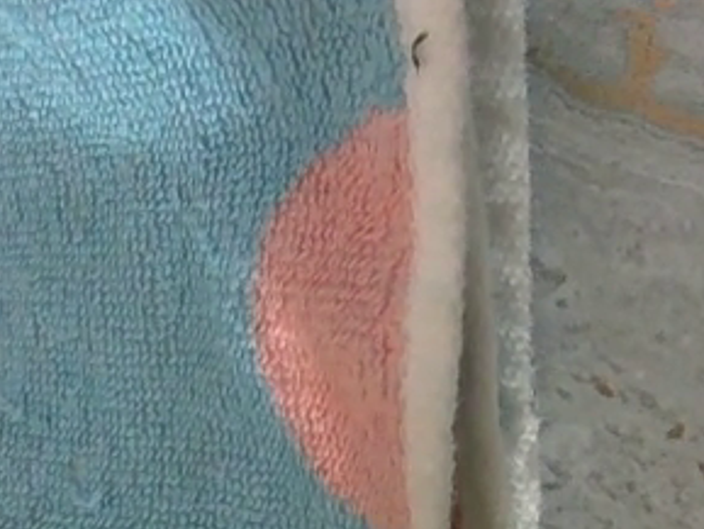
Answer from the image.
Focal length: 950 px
From the viewpoint of this photo, point <334, 69> is 10 centimeters away.
Point <580, 57> has a depth from the camera of 10 centimeters.
The distance from the camera to point <624, 391> is 10 centimeters.
The distance separating point <288, 20> and point <127, 366> is roughly 5 centimeters.
The distance between the lens and point <288, 20> is 10 centimeters.
